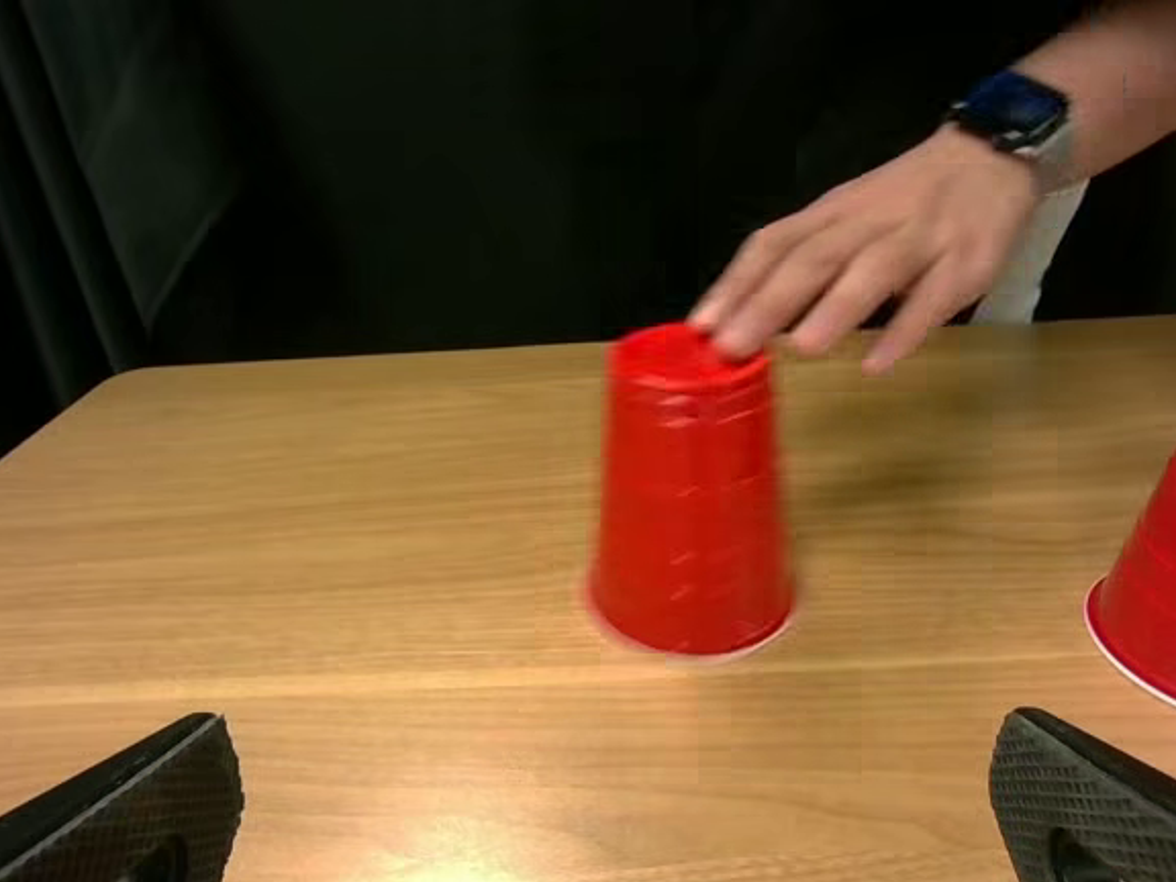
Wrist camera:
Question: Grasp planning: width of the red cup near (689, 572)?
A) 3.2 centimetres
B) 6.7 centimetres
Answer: B

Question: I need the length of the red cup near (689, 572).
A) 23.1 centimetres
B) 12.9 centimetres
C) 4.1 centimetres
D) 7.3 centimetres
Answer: B

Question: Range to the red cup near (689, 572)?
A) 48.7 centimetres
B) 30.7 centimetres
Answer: B

